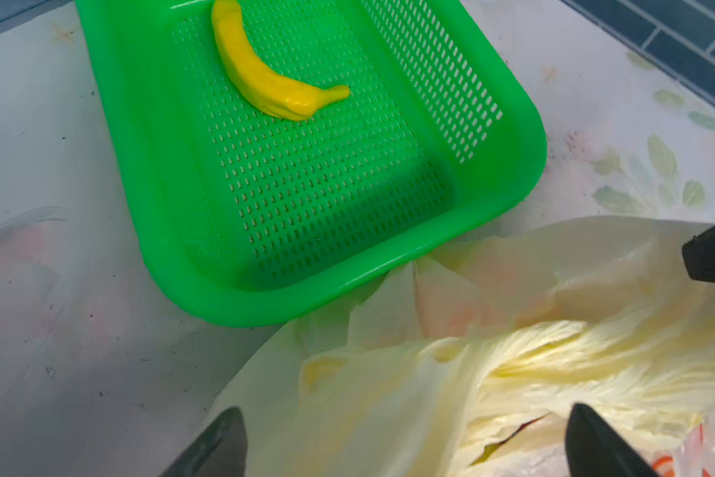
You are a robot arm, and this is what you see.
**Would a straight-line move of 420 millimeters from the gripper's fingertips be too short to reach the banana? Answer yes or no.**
no

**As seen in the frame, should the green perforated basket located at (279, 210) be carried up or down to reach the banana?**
up

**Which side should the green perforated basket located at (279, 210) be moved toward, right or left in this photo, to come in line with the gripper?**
right

